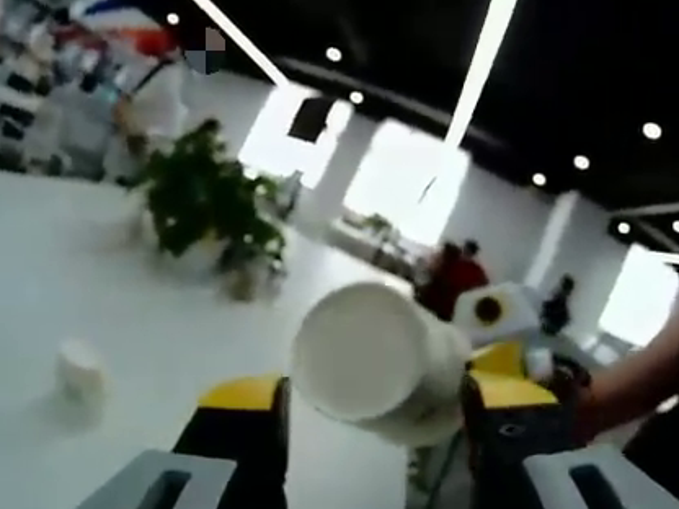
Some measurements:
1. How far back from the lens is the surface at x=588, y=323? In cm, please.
405.6
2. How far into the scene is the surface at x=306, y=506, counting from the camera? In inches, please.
12.1
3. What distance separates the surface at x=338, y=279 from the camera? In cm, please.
135.4
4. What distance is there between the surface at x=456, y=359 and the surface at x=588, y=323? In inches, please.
211.7
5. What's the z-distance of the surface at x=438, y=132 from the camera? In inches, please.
194.6
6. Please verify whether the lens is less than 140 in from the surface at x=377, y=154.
No.
